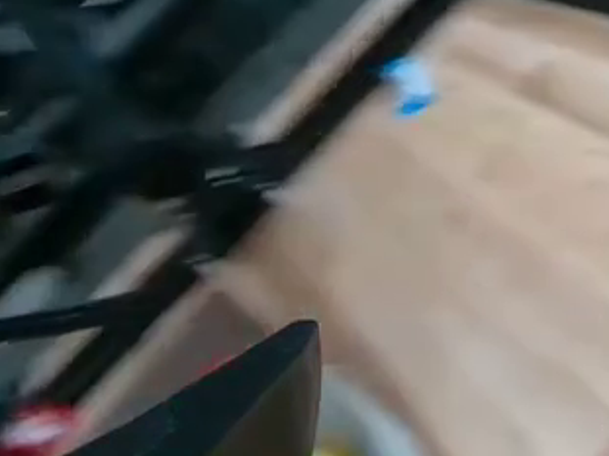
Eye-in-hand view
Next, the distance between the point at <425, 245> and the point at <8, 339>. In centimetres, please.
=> 45.1
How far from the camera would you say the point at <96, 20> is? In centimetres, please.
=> 117.0
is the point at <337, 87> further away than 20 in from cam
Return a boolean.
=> True
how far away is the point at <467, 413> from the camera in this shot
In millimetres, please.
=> 371
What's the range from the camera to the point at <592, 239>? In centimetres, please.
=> 37.5
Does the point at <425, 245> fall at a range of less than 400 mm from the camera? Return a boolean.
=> False
